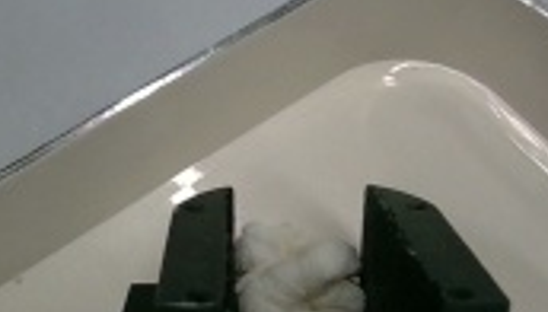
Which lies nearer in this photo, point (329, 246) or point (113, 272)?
point (329, 246)

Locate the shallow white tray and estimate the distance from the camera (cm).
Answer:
[46,186], 11.3 cm

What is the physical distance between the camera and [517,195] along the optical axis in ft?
0.404

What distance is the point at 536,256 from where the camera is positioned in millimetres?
117

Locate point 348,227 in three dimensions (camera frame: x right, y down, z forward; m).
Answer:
(0.013, 0.013, 0.121)

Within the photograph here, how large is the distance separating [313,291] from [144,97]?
0.049 metres

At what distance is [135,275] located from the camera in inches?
4.61

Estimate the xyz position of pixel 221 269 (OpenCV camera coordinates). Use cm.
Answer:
(-0.6, 1.3, 7.7)

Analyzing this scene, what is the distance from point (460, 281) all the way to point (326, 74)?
7.0 cm

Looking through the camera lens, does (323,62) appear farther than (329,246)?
Yes

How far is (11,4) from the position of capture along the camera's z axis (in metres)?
0.154

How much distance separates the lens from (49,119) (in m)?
0.137

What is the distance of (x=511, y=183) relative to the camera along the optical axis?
0.408 feet

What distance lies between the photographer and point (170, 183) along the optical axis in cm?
12.6

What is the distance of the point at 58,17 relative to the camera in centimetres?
15.1

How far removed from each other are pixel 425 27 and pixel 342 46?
1.6cm

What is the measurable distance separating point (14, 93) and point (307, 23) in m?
0.062
